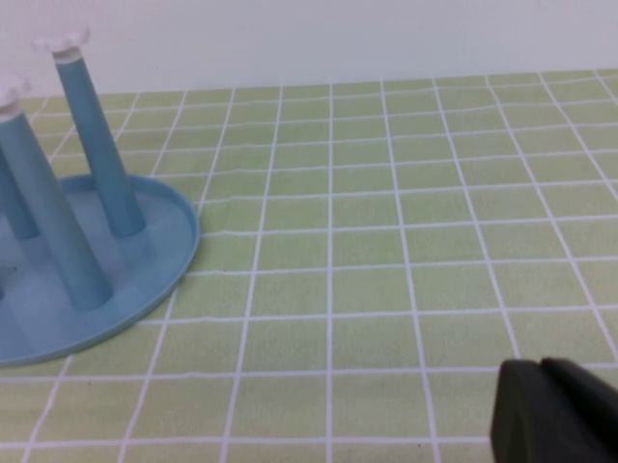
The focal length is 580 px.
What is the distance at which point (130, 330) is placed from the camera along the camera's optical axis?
1.110ft

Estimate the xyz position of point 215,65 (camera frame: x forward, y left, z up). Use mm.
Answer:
(568, 83, 170)

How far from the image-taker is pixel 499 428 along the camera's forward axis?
0.365ft

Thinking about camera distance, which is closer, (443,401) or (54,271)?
(443,401)

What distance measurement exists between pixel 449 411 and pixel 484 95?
1.099 feet

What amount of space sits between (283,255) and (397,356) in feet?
0.354

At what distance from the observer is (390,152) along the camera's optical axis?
464 mm

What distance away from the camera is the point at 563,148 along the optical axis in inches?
17.65

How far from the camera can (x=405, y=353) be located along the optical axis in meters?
0.309

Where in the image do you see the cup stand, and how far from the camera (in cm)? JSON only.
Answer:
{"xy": [87, 251], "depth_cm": 33.3}

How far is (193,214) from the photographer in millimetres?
407

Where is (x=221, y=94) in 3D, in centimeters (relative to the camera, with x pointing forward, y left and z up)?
(57.1, 7.8, 14.3)

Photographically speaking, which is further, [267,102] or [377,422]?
[267,102]

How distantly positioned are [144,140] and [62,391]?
263 mm

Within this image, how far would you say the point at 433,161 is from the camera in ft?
1.472

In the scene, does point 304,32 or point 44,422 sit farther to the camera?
point 304,32

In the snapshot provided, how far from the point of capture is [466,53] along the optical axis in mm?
545

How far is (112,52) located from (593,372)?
1.619ft
